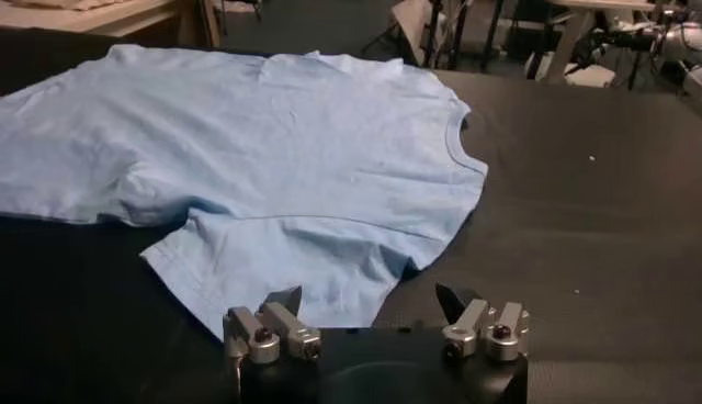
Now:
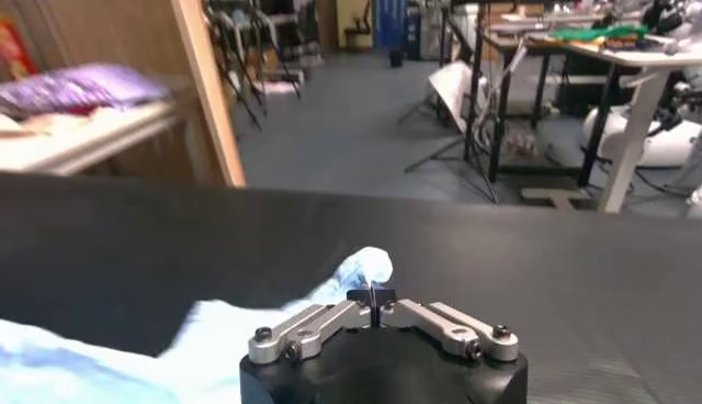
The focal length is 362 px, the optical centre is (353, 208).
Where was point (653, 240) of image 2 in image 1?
[543, 96]
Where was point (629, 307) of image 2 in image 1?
[522, 118]
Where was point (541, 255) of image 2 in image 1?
[479, 98]
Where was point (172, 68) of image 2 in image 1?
out of view
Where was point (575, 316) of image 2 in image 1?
[493, 120]
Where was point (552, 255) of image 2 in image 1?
[485, 98]
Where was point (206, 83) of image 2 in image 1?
out of view
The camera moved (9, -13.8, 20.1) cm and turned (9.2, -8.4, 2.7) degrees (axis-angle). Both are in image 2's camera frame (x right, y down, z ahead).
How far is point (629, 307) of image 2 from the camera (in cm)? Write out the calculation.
Match in image 1: (522, 118)
Lens distortion: small
With the camera's turn undone = (522, 118) rotated by (-9.2, 8.4, -2.7) degrees = (582, 164)
Disparity in y = 164 - 307 = -143 px
Pixels from centre = 164 - 208 = -44 px
Depth = (focal length * move down - pixels from centre * move ahead) / disparity = (362 * (-13.8) - (-44) * 20.1) / (-143) = (-4995.6 - (-884.4)) / (-143) = -4111.2 / (-143) = 28.7 cm
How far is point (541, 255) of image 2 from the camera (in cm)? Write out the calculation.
Match in image 1: (479, 98)
Lens distortion: small
With the camera's turn undone = (479, 98) rotated by (-9.2, 8.4, -2.7) degrees = (532, 147)
Disparity in y = 147 - 255 = -108 px
Pixels from centre = 147 - 208 = -61 px
Depth = (focal length * move down - pixels from centre * move ahead) / disparity = (362 * (-13.8) - (-61) * 20.1) / (-108) = (-4995.6 - (-1226.1)) / (-108) = -3769.5 / (-108) = 34.9 cm
